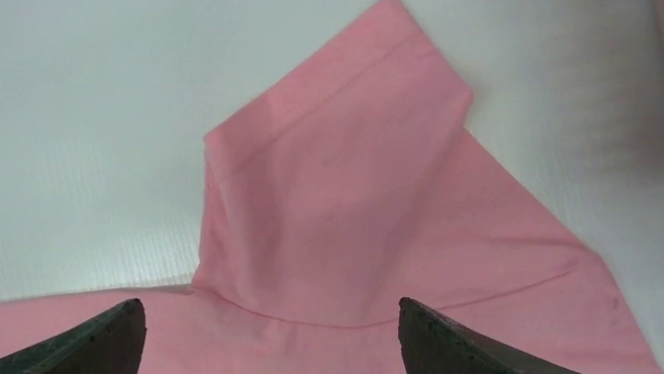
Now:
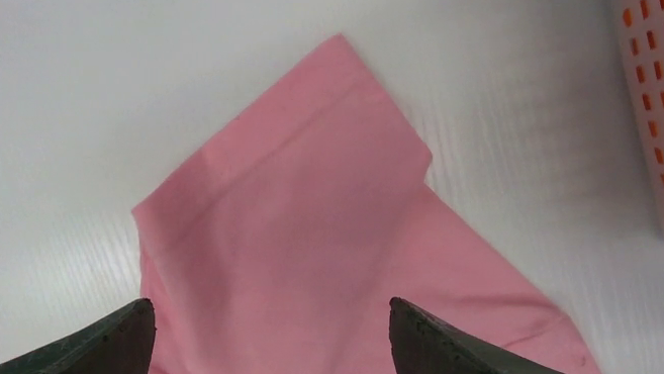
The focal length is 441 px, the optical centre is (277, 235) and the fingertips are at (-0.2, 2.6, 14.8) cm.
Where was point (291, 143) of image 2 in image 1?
[344, 89]
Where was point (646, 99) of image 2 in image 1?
out of view
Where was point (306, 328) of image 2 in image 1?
[350, 259]
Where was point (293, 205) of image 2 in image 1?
[343, 145]
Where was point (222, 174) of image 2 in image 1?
[282, 115]
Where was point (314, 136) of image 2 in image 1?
[366, 84]
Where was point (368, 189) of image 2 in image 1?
[412, 132]
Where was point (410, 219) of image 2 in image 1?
[450, 161]
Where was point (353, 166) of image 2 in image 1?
[399, 111]
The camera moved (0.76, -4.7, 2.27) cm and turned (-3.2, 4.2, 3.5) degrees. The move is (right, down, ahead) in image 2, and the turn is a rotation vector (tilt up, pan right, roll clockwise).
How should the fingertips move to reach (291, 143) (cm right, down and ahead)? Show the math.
In image 1: (344, 89)
Lens distortion: small
With the camera's turn undone = (344, 89) rotated by (3.2, -4.2, -3.5) degrees = (302, 59)
Shift in y = 59 - 143 = -84 px
Pixels from centre = 59 - 235 = -176 px
Depth = (focal length × move down - pixels from centre × move ahead) / shift = (441 × (-4.7) - (-176) × 2.27) / (-84) = (-2072.7 - (-399.52)) / (-84) = -1673.18 / (-84) = 19.9 cm
Right of the camera = (x - centre x) × depth / focal length = (291 - 277) × 19.9 / 441 = 0.6 cm
Down from the camera = (y - centre y) × depth / focal length = (143 - 235) × 19.9 / 441 = -4.2 cm
Offset = (right, down, depth) - fingertips = (0.6, -4.2, 19.9) - (-0.2, 2.6, 14.8) = (0.8, -6.8, 5.1) cm
If I closed now, would that point be between the fingertips? no
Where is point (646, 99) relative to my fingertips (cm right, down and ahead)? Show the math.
In image 1: out of view, so can't triangulate
Depth ≈ 16.7 cm
Right of the camera ≈ 14.2 cm
Down from the camera ≈ -5.2 cm
Offset = (right, down, depth) - fingertips = (14.2, -5.2, 16.7) - (-0.2, 2.6, 14.8) = (14.4, -7.8, 1.9) cm
If I closed now, would that point be between the fingertips? no
